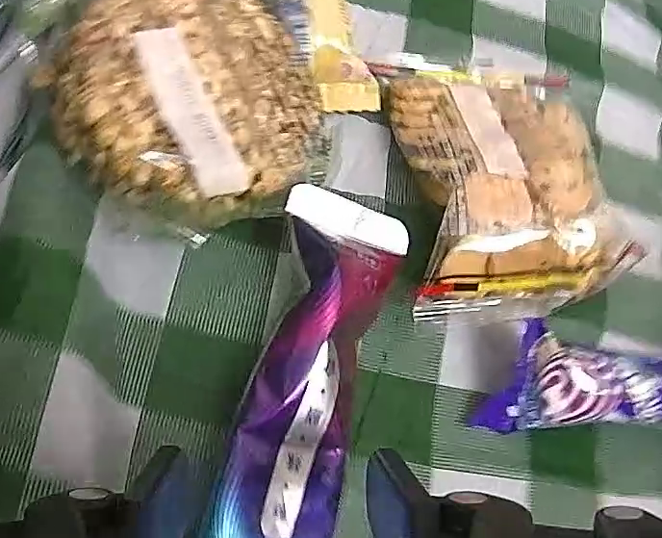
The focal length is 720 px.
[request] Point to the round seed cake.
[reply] (x=176, y=102)
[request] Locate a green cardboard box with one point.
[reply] This image doesn't seem to have a green cardboard box in it.
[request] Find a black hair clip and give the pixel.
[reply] There isn't a black hair clip in this view.
